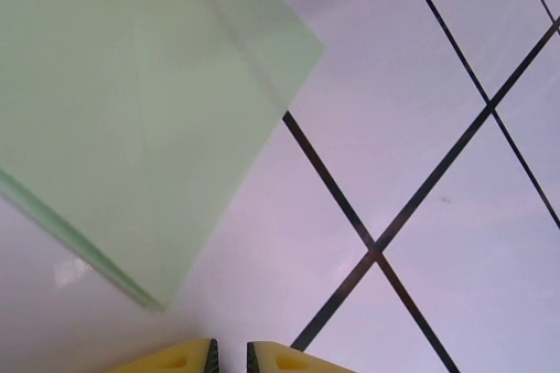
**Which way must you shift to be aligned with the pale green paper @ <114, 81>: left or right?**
Left

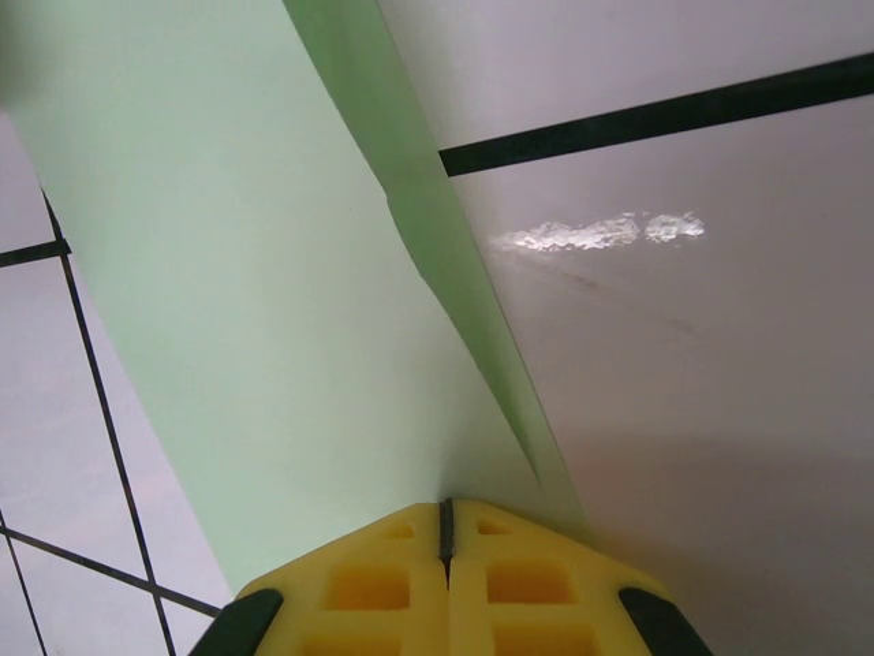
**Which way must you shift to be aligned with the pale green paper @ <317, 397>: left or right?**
Left

